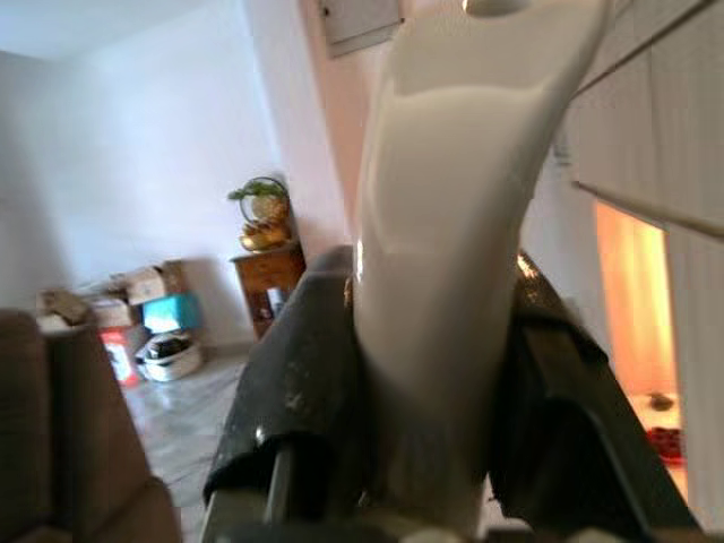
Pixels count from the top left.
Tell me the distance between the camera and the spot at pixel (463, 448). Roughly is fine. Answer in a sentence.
The camera is 6 cm from the spot at pixel (463, 448).
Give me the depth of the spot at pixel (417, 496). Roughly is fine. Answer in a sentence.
It's about 7 cm away.
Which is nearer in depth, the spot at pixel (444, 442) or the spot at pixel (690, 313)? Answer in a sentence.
The spot at pixel (444, 442) is closer to the camera.
